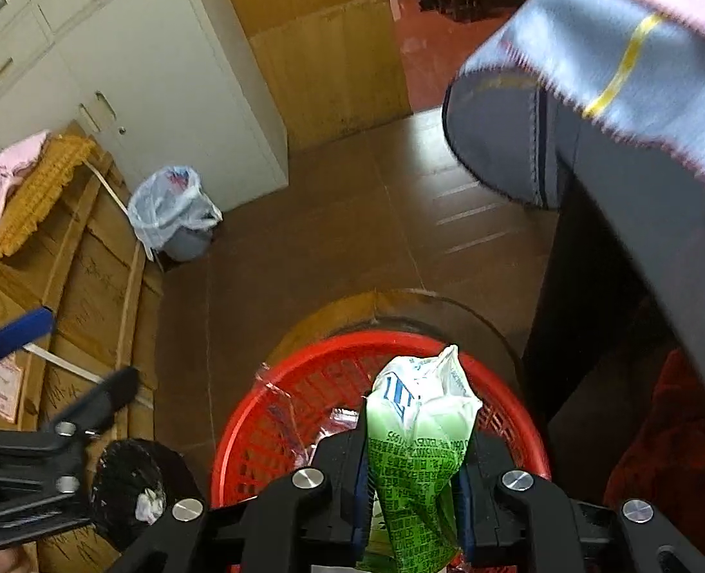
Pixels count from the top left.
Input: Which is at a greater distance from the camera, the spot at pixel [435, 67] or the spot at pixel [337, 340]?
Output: The spot at pixel [435, 67].
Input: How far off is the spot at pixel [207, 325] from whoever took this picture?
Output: Around 1.060 m.
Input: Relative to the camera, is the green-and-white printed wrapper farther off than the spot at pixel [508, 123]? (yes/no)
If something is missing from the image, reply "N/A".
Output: No.
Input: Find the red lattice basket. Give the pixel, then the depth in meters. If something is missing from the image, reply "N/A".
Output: [282, 419], 0.270 m
